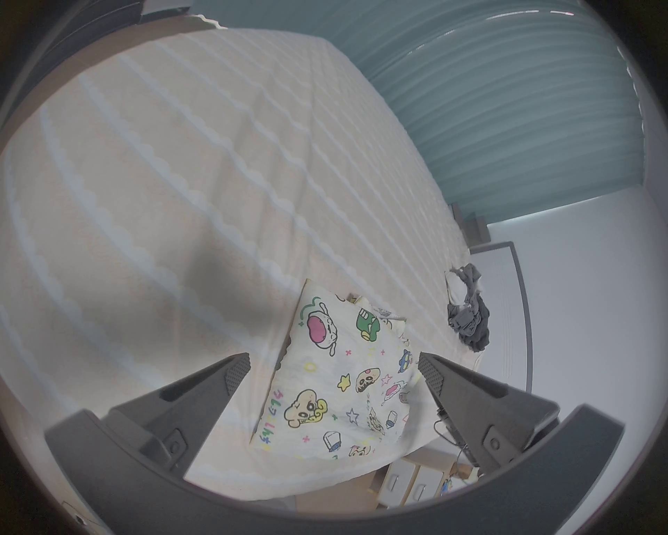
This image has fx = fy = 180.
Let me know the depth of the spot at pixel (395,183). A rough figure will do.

Looks like 516 millimetres.

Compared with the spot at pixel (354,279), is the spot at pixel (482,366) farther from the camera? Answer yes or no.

Yes.

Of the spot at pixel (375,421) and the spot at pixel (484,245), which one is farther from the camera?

The more distant is the spot at pixel (484,245).

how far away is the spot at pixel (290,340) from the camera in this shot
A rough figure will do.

About 193 millimetres.

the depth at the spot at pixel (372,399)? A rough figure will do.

247 millimetres or so.

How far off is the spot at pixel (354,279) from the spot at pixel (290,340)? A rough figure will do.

Approximately 145 millimetres.

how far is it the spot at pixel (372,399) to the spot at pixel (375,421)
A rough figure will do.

They're about 36 millimetres apart.

